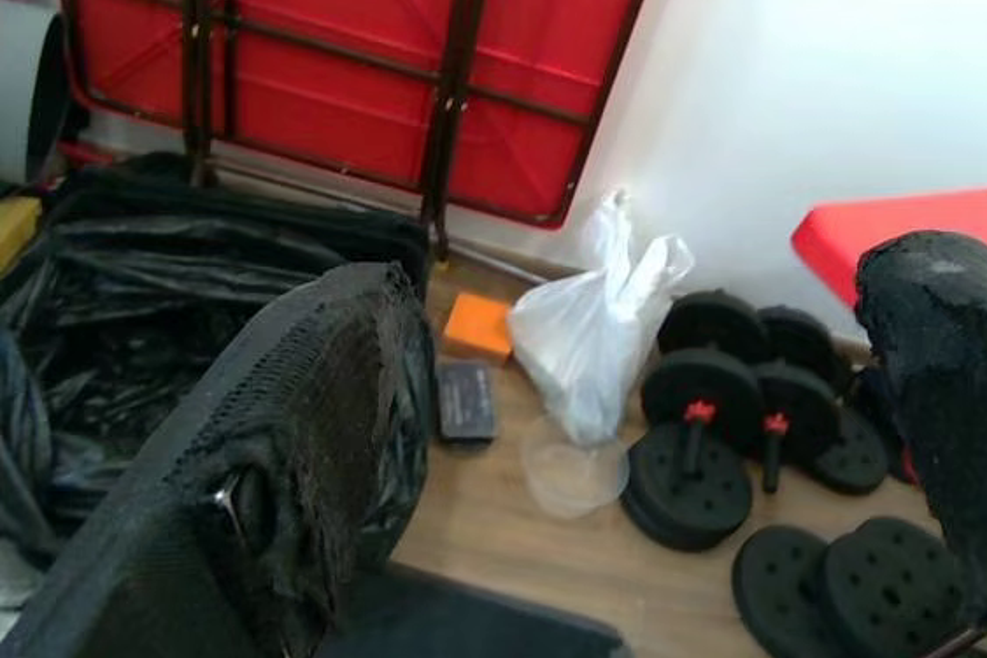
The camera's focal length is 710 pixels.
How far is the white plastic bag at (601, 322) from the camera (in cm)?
119.0
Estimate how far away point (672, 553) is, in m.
1.08
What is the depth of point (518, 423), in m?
1.20
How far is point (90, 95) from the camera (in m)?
1.19
